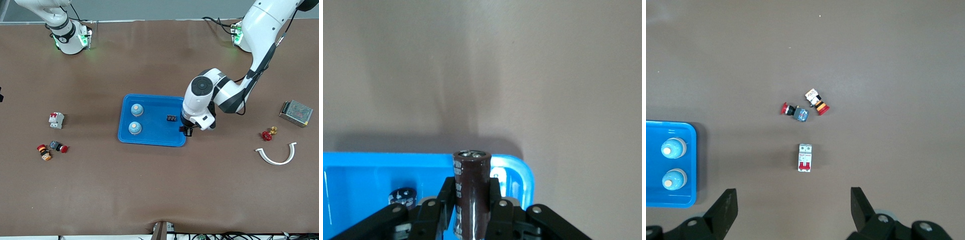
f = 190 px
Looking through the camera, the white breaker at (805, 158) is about 0.537 m away.
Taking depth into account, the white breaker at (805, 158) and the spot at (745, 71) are 0.314 m apart.
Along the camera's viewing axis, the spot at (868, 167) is 0.604 m out.
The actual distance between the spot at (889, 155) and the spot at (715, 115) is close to 0.554 m.
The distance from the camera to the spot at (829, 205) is 0.616 m.
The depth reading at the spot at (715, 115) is 0.593 m.
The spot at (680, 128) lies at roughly 0.590 m from the camera.
